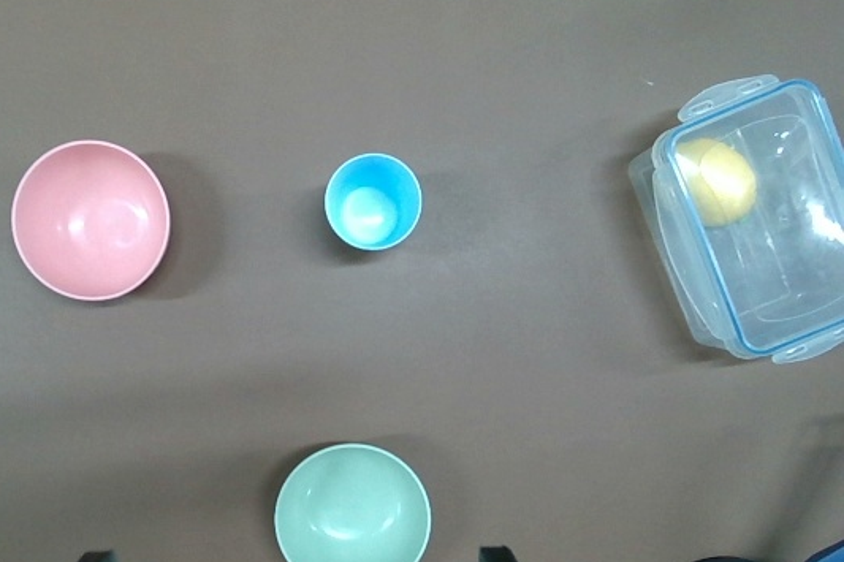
Determine whether the green bowl at [353, 513] must be displaced right or left in the image frame to align with the gripper.
A: right
B: left
=> B
Hey, the place where the blue bowl at [374, 192] is: how would the green bowl at [353, 513] have to move to get there, in the camera's left/right, up/down and forward/back?
A: 1.8 cm to the right; 29.9 cm up; 2.1 cm back
B: 1.8 cm to the right; 29.9 cm down; 2.1 cm back
=> A
